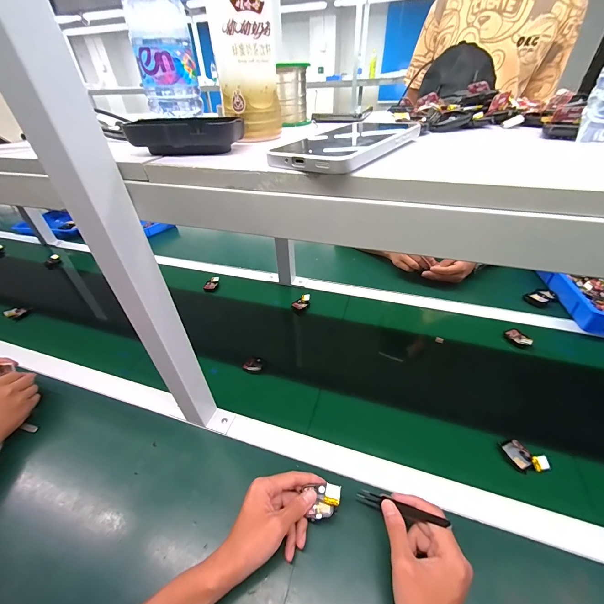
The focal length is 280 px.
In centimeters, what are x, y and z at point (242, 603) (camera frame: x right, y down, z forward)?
(-6.9, 35.0, 32.9)

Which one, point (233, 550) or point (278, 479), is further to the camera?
point (278, 479)

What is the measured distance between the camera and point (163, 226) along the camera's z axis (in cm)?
109.7

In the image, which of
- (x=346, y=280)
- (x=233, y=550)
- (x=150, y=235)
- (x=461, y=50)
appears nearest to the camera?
(x=233, y=550)

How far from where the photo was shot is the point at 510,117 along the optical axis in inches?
13.34

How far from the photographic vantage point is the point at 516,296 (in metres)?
0.73

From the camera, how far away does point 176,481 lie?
0.42m

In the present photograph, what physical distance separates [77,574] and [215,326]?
1.765ft

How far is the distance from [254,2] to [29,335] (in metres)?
1.02

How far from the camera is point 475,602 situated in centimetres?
32.8

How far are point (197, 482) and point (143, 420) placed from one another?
0.514ft

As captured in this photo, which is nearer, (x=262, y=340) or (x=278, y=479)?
(x=278, y=479)

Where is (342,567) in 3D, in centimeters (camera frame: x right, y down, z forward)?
(5.0, 33.0, 35.3)

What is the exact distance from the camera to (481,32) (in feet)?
2.82

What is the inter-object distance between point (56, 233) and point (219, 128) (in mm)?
1176

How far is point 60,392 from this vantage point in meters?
0.56

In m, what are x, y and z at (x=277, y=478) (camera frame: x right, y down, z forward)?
(-0.032, 0.233, 0.375)

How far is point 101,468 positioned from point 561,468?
27.63 inches

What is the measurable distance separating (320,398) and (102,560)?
370mm

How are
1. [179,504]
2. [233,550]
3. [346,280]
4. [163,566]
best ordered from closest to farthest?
[233,550], [163,566], [179,504], [346,280]

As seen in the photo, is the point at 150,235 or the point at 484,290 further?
the point at 150,235

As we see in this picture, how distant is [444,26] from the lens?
0.92m

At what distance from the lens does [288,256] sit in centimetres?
77.5
